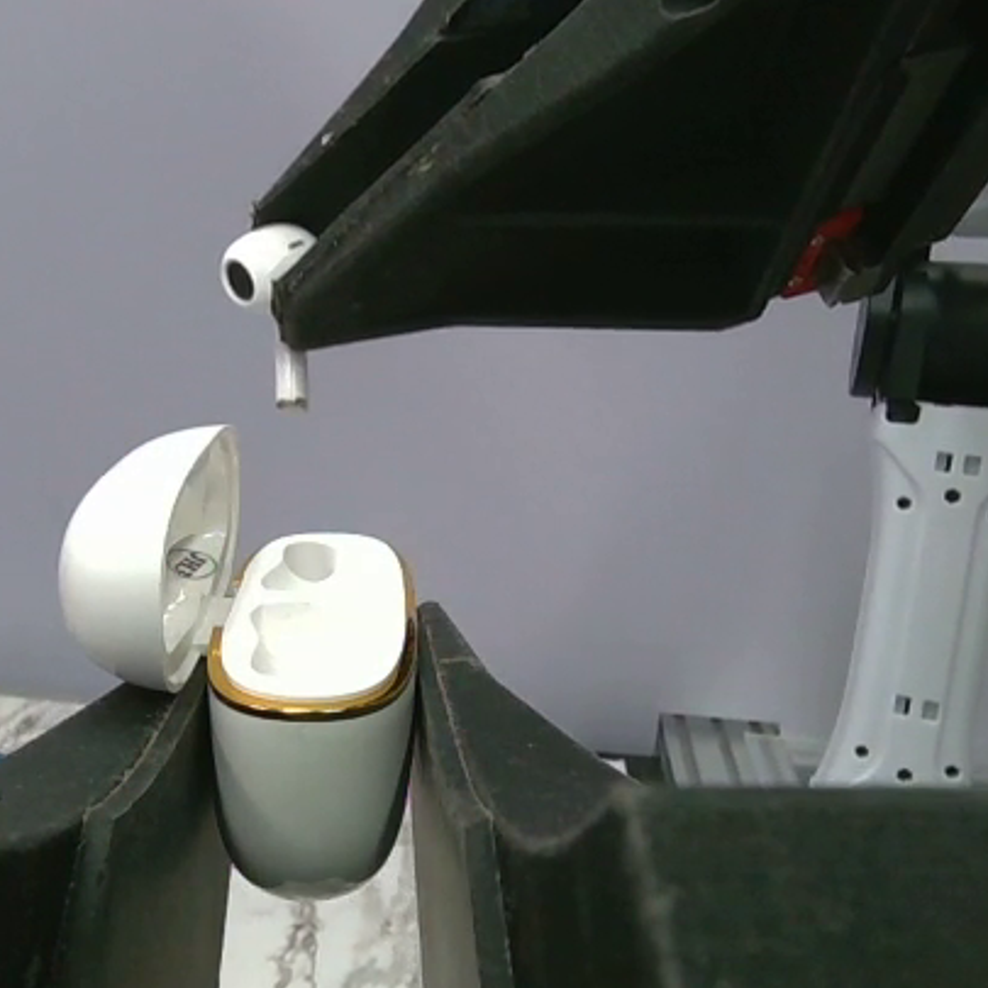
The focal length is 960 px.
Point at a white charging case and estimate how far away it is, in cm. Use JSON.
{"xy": [311, 752], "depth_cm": 9.4}
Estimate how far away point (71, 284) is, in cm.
71.4
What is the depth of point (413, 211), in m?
0.143
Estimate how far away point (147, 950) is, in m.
0.078
